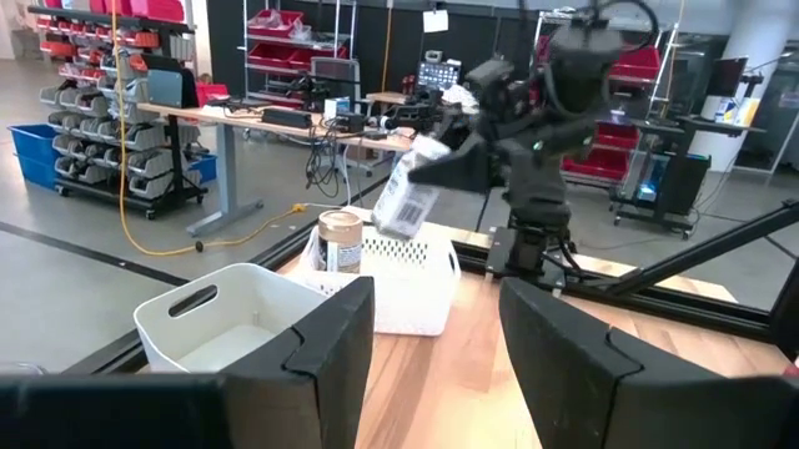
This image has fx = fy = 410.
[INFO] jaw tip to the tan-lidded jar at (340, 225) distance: 0.417 m
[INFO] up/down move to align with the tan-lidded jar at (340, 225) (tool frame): Down 0.117 m
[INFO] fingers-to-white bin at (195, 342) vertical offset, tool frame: Down 0.207 m
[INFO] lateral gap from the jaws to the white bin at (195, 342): Left 0.234 m
